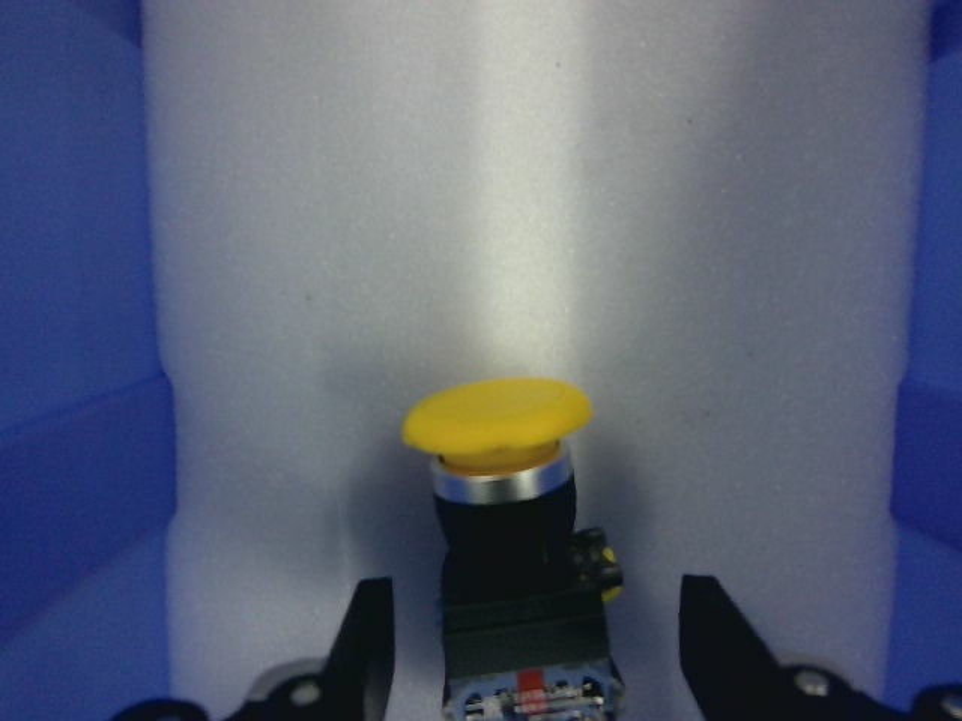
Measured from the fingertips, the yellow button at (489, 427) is 54 mm away.
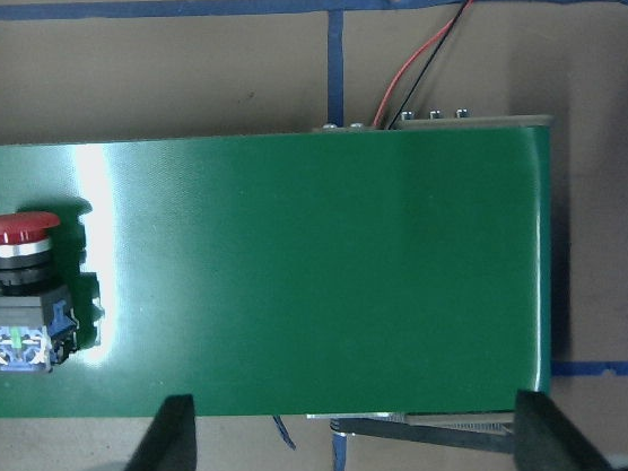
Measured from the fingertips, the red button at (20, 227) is 201 mm away.
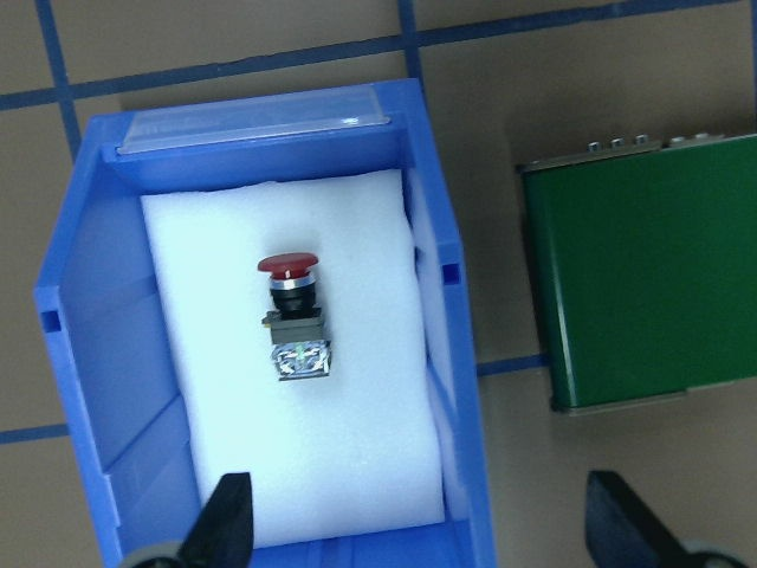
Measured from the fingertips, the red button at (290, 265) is 199 mm away.
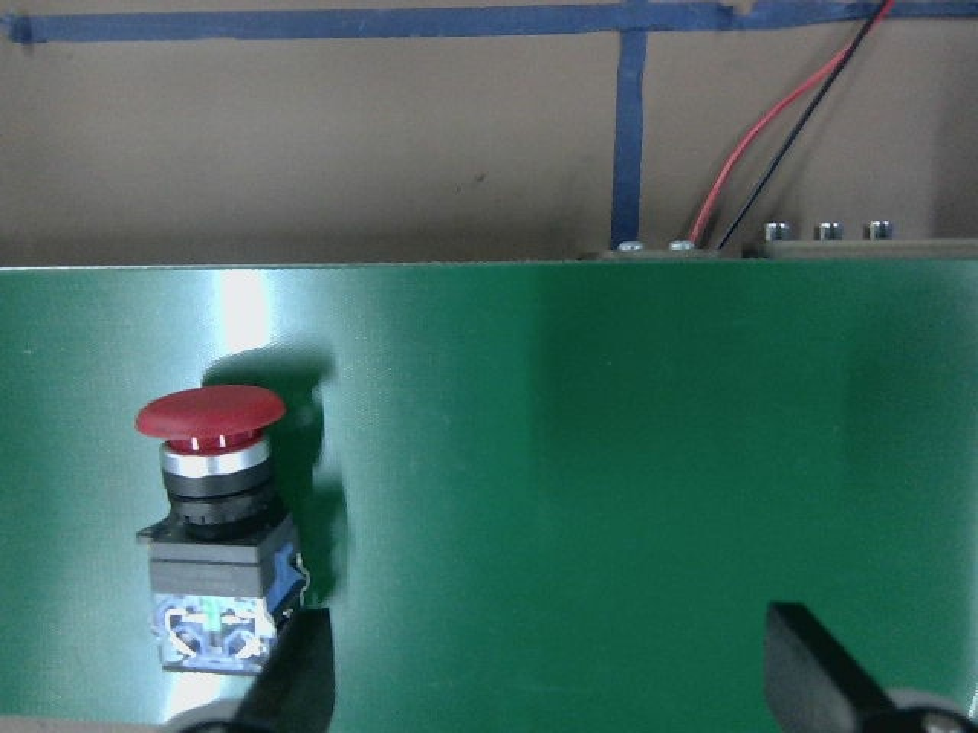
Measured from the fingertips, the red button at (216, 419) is 106 mm away.
